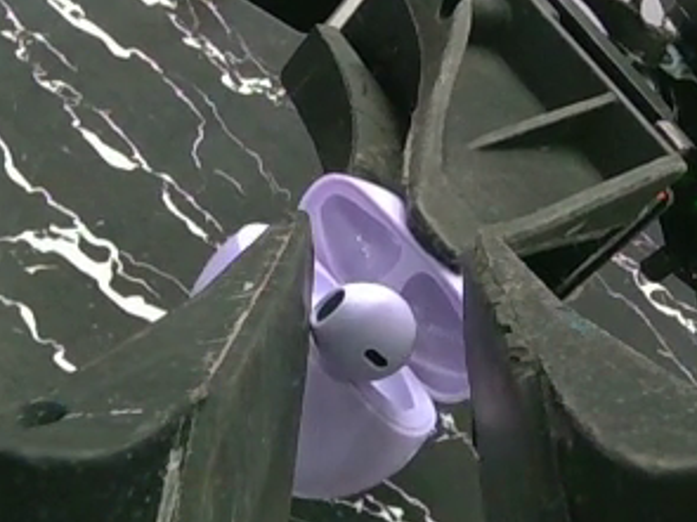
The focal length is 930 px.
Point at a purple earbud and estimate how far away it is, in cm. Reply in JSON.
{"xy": [360, 331], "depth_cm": 14.5}
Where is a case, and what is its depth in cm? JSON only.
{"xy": [346, 442], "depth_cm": 15.1}
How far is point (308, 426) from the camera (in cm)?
15.1
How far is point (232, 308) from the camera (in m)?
0.107
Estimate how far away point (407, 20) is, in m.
0.259
